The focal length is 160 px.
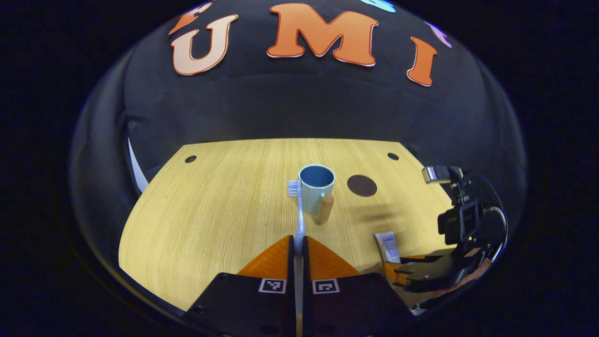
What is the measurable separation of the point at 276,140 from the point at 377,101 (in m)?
0.479

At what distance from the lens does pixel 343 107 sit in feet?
1.803

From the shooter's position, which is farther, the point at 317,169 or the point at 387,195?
the point at 387,195

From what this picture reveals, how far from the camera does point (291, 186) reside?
0.613 ft

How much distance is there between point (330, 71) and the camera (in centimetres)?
42.7

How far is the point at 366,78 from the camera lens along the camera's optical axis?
1.437 ft

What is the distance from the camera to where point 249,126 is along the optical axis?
0.603m

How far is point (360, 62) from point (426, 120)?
496mm

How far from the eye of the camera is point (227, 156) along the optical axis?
0.565 meters

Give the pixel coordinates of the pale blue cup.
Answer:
[317, 182]

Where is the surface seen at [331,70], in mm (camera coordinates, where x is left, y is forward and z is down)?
(-106, 424, -383)

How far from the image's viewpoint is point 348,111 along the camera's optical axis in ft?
1.856

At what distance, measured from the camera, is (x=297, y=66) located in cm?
40.9

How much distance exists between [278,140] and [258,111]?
0.583 ft

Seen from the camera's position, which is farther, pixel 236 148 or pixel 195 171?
pixel 236 148

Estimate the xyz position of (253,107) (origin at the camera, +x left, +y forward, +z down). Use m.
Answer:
(0.178, 0.534, -0.265)

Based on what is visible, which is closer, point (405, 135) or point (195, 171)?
point (195, 171)

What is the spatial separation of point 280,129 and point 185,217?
1.686 ft

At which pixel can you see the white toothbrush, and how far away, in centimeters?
(301, 225), 15.5 centimeters
